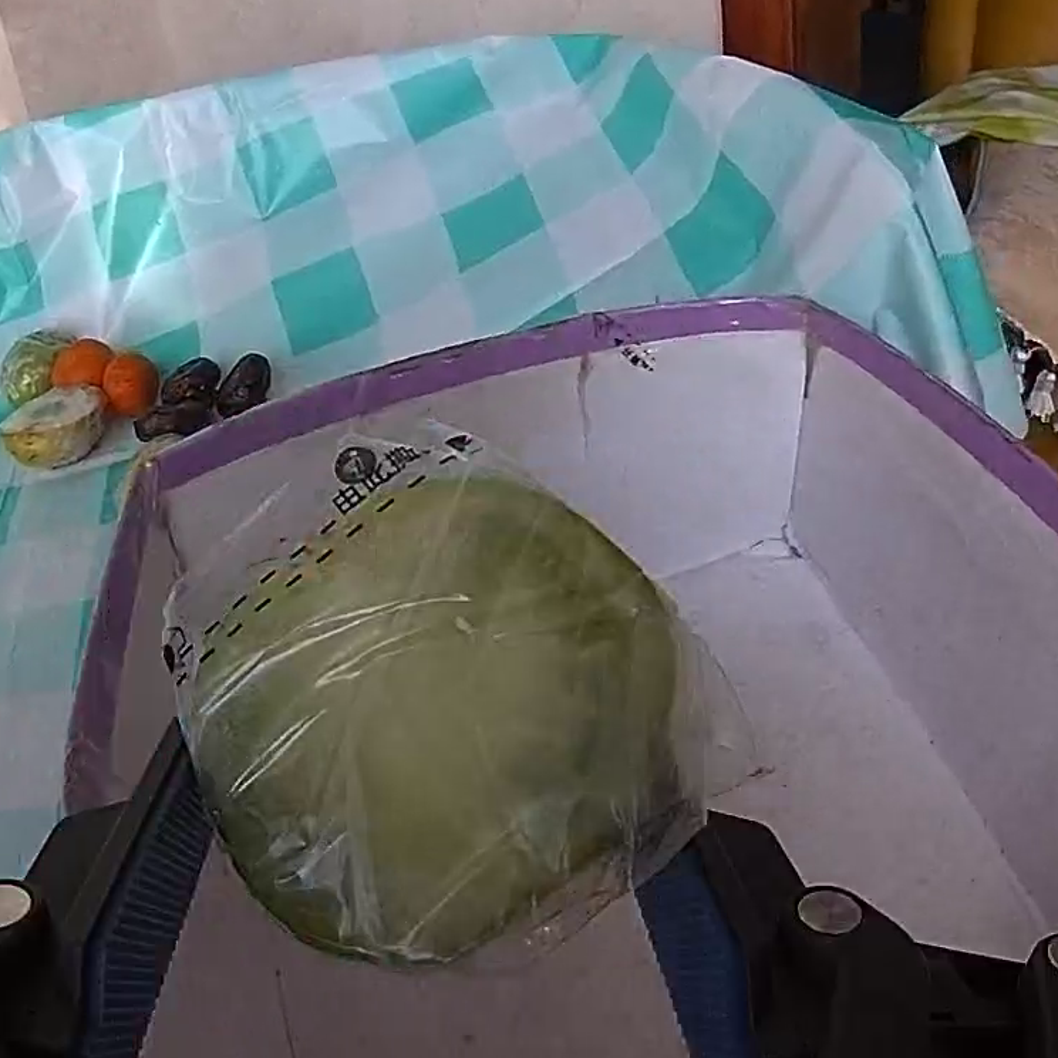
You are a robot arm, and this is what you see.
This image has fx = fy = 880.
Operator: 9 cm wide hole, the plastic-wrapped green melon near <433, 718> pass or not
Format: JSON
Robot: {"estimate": true}
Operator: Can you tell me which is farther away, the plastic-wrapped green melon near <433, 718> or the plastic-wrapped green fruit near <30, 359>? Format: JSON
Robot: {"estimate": "plastic-wrapped green fruit"}
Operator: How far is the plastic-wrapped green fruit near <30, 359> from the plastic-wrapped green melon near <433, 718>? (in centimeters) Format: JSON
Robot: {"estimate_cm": 51.5}
